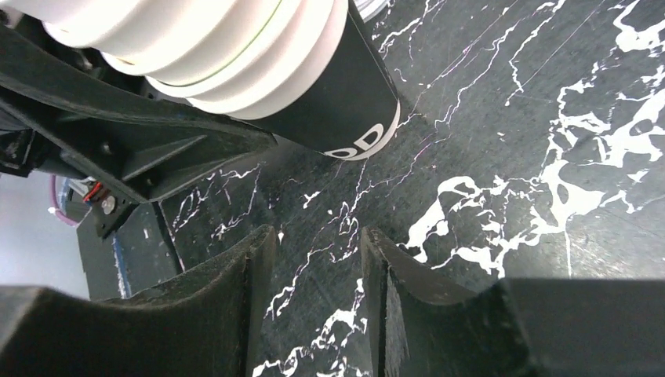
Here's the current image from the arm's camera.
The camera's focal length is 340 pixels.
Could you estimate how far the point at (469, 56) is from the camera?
8.0 in
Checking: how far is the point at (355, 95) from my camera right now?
6.3 in
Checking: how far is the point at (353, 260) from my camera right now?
8.3 in
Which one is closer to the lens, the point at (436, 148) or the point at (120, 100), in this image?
the point at (120, 100)
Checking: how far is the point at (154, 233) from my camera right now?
12.7 in
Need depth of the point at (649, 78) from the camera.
6.1 in
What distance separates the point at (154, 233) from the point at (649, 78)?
14.5 in
